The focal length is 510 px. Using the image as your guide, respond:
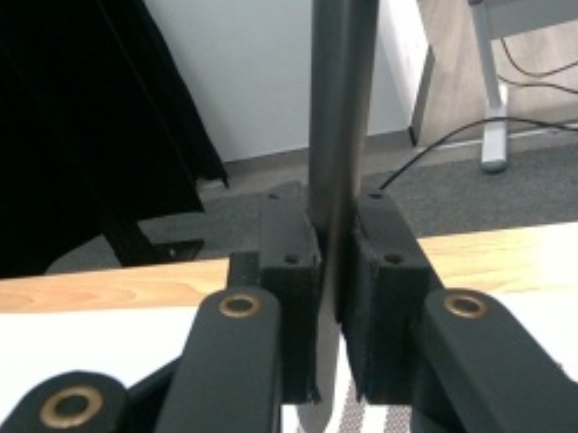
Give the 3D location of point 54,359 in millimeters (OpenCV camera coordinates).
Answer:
(-183, 111, 396)

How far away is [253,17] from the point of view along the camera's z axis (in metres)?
1.650

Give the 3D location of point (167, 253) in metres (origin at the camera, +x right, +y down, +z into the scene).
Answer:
(-0.418, 0.127, 1.747)

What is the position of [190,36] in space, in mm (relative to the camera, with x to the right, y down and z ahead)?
(-345, -633, 1751)

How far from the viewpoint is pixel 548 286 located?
0.306m

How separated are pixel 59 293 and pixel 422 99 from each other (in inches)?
66.70

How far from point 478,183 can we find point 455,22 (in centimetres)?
148.9

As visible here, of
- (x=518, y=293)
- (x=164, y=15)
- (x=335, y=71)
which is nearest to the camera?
(x=335, y=71)

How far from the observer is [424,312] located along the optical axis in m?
0.074

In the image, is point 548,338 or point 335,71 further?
point 548,338

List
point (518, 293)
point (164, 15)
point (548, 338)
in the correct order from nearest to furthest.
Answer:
point (548, 338) → point (518, 293) → point (164, 15)

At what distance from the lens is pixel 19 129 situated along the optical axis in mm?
1469

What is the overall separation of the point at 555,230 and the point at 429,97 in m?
1.774

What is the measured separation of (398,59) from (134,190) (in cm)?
98.0

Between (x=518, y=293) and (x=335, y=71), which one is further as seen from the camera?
(x=518, y=293)

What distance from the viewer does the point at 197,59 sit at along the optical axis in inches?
70.76

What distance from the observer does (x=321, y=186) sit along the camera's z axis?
0.086 m

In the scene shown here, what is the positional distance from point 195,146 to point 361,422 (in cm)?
179.2

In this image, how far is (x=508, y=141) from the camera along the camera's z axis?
155.8cm

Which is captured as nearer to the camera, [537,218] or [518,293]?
[518,293]

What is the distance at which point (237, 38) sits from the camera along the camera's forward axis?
1.710m

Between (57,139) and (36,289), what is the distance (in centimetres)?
98.7

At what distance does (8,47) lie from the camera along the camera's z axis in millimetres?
1268
